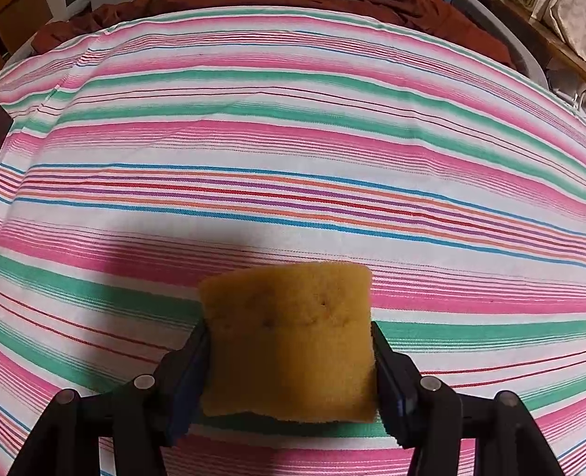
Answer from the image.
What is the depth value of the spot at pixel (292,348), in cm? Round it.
9
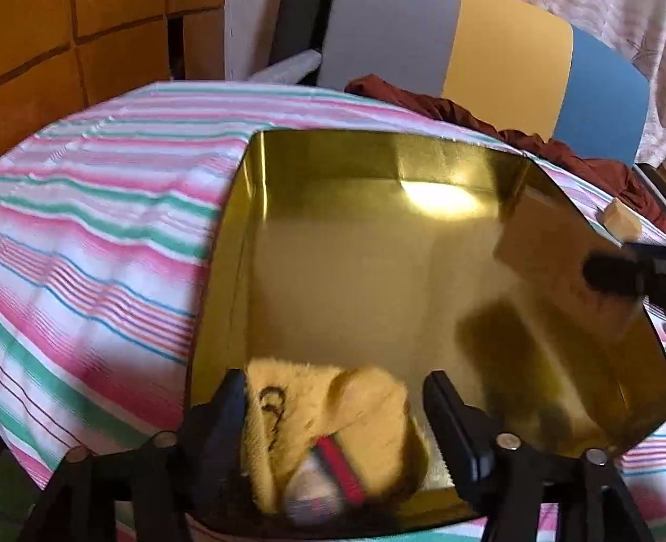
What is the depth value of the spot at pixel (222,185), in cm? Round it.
28
